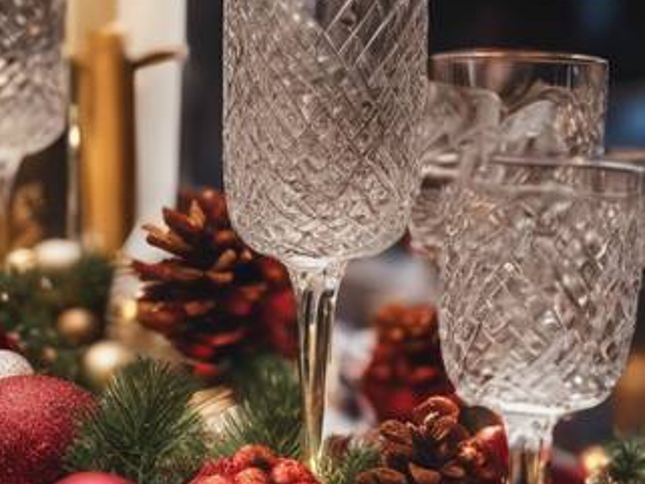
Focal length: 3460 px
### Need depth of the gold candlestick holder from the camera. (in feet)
5.5 feet.

